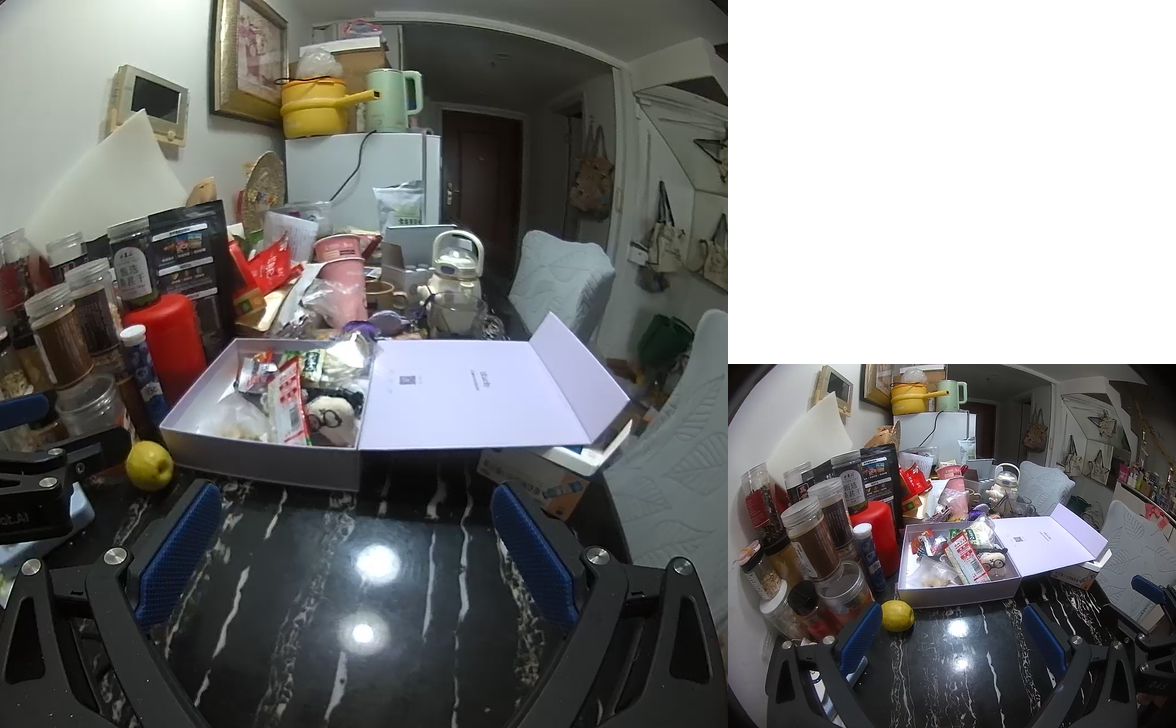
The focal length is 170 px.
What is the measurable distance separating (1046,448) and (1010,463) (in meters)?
1.477

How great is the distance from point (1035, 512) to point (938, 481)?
33.8 centimetres

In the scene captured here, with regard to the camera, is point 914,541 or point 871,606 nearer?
point 871,606

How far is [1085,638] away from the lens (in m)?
0.234

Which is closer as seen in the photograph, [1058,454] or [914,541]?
[914,541]

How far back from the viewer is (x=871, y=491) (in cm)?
35.5

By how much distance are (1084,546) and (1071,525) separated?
80 millimetres

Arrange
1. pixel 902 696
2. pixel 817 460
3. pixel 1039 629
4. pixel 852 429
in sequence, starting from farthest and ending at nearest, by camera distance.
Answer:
pixel 852 429
pixel 817 460
pixel 902 696
pixel 1039 629

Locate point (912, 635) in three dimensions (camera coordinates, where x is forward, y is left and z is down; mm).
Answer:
(265, 66, 140)

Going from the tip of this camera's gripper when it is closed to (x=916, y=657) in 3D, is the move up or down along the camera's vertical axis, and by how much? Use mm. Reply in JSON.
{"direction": "down", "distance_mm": 130}

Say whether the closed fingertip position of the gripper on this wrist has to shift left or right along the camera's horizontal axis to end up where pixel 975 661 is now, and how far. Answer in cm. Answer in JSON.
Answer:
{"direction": "right", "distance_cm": 3.9}

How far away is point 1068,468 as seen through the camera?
1526 mm

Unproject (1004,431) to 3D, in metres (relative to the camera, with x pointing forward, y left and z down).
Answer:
(2.827, -1.115, -2.549)

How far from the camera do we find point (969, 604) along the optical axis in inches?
12.60

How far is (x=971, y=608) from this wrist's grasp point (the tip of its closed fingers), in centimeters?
19.9

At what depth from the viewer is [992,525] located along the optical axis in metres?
0.416

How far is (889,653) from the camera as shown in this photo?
0.767 feet

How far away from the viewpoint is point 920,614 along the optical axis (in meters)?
0.299

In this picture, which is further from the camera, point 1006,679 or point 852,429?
point 852,429

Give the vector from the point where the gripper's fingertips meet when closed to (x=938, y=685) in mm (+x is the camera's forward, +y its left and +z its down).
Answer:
(67, 18, 159)

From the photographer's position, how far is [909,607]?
0.263m

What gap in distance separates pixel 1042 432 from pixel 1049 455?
379 millimetres

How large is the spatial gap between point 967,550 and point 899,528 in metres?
0.223

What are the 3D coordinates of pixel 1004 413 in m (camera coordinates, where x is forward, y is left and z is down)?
(2.583, -1.117, -2.920)

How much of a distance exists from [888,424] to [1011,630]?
1.321m

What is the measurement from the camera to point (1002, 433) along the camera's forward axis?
2881 mm

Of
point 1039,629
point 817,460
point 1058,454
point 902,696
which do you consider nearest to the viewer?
point 1039,629
